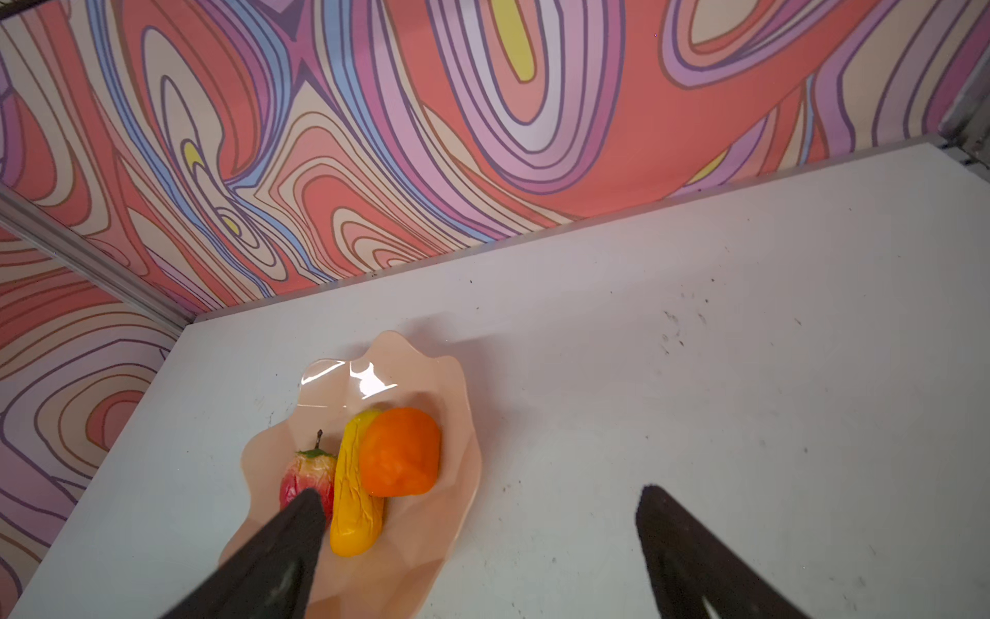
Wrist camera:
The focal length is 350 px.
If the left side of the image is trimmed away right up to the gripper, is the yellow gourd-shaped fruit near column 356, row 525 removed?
yes
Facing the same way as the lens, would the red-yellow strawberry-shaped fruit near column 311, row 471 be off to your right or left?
left
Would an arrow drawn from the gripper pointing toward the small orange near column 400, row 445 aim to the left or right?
left
